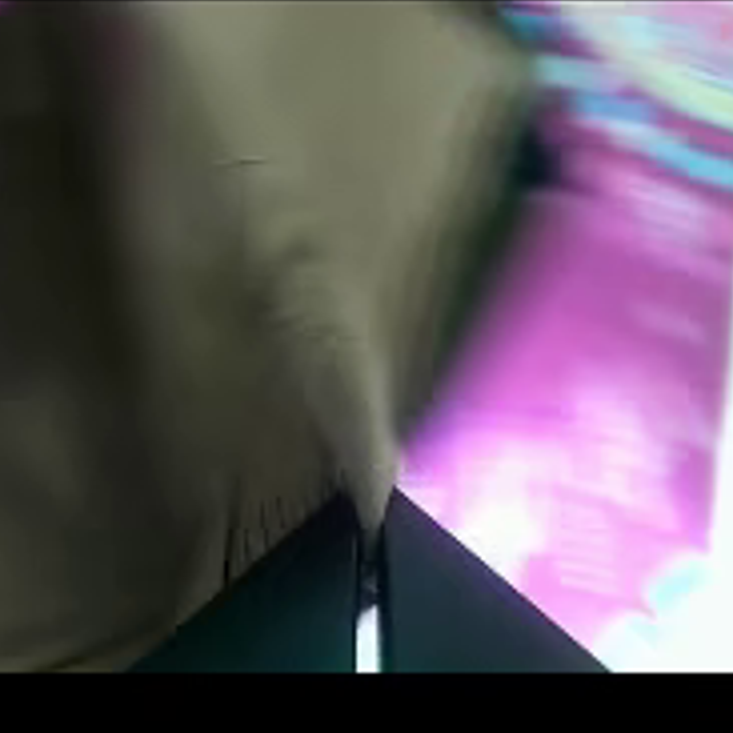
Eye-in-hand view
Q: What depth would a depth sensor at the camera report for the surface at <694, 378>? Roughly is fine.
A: 54 centimeters
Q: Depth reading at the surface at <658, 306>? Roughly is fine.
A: 54 centimeters
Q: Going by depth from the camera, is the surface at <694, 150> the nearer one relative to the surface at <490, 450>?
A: nope
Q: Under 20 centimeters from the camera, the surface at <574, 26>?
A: nope
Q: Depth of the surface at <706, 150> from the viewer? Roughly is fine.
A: 59 centimeters
